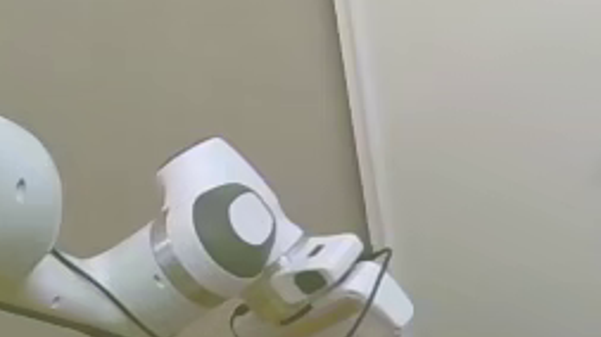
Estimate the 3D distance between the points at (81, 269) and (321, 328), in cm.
23.8
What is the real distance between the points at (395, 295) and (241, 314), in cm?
18.6
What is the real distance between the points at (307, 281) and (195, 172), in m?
0.14
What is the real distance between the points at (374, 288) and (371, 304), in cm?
1.7
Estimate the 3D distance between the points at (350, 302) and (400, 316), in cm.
5.0
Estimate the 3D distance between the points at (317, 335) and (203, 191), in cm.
19.7
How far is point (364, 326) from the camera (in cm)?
90.8
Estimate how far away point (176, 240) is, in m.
0.79
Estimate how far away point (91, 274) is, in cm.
81.4
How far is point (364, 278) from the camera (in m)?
0.89
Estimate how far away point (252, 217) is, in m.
0.83
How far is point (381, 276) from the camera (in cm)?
90.3
